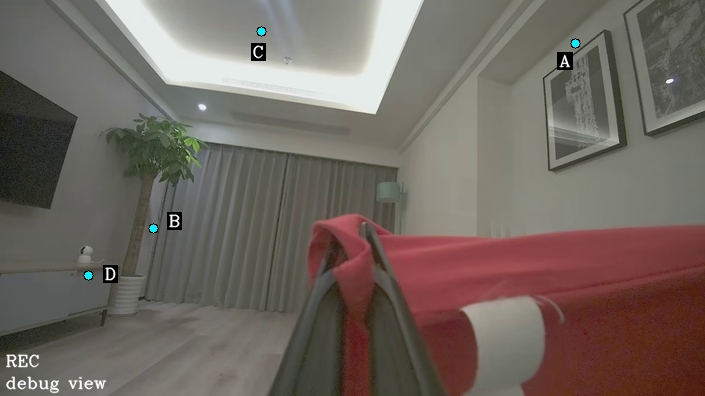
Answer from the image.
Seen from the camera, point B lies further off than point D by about 1.22 m.
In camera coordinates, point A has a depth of 1.43 m.
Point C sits 2.18 m from the camera.
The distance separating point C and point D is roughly 2.28 m.
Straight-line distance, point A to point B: 4.09 m.
